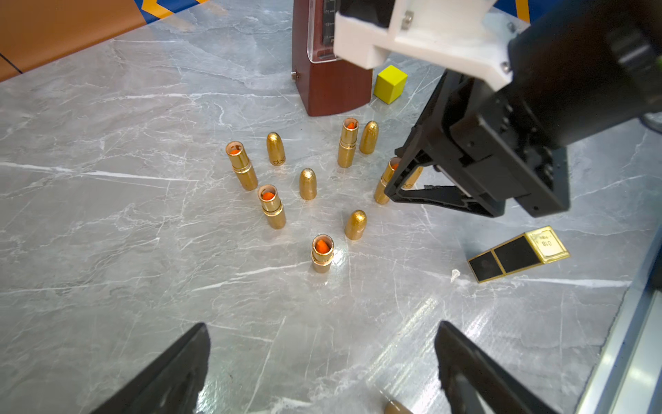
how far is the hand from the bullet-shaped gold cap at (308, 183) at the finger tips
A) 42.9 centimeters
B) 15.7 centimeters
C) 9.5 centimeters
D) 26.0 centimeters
B)
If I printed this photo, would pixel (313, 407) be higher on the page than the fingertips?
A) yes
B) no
B)
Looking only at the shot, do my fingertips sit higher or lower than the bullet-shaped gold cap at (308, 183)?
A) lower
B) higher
A)
